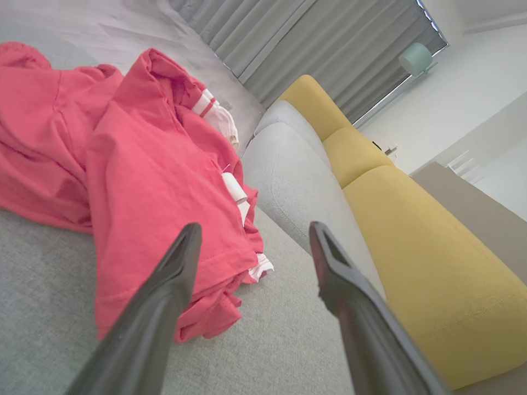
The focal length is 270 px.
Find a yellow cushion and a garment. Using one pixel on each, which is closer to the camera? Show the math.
Yellow cushion: at (464, 306), depth ~ 70.9 cm
Garment: at (91, 154), depth ~ 16.1 cm
Comparison: 16.1 < 70.9
Closer: garment
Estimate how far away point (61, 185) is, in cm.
15.7
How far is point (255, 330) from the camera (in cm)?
24.3
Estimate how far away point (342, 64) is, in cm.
321.5
